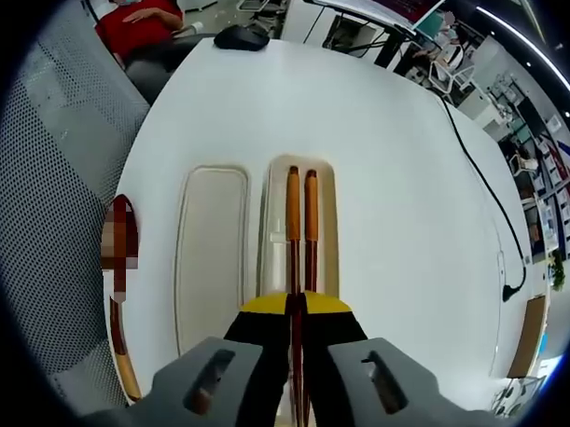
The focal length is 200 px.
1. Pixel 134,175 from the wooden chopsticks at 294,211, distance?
Approx. 0.154 m.
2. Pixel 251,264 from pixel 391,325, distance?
Approx. 0.139 m.
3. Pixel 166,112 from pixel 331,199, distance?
Approx. 0.204 m.
